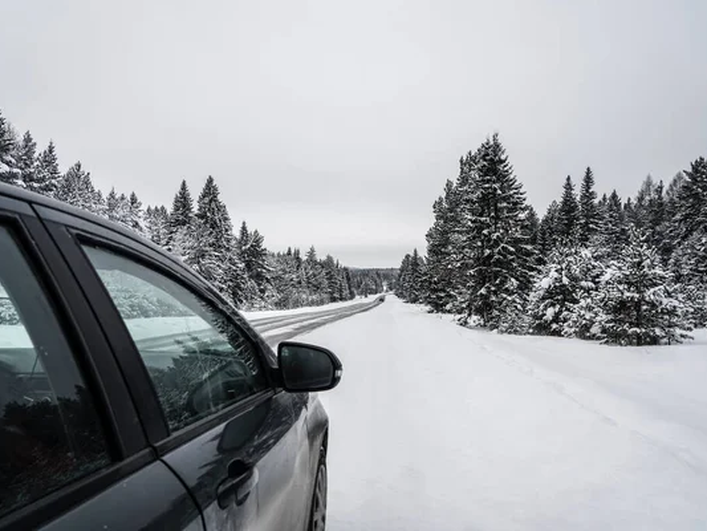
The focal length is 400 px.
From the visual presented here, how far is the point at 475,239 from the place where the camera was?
2283 cm

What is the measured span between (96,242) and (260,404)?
0.99 m

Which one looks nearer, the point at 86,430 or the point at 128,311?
the point at 86,430

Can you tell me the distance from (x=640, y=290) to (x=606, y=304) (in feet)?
3.24

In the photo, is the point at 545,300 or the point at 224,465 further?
the point at 545,300

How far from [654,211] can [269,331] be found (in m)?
62.5

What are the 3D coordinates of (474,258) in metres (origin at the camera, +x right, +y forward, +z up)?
(6.87, 22.80, 0.41)

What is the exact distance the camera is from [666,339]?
1125 centimetres

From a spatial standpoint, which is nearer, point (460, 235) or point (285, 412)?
point (285, 412)

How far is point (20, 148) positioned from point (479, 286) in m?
32.8

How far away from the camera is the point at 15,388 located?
2.98 feet

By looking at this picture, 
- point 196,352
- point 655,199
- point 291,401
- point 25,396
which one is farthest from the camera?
point 655,199

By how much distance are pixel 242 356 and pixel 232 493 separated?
76 centimetres

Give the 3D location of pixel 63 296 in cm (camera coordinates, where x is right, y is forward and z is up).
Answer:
(-68, 96, -7)

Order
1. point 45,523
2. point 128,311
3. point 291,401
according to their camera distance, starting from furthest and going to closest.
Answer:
point 291,401, point 128,311, point 45,523

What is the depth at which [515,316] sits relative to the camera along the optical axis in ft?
61.1

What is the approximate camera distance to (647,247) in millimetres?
11664

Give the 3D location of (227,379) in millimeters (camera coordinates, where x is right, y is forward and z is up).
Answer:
(-537, 1727, -483)

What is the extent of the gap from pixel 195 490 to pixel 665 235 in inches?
2403

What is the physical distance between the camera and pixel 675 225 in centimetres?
4666

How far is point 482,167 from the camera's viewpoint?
22.9 meters

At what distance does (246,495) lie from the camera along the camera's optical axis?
1.28m

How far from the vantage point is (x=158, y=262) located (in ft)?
4.64
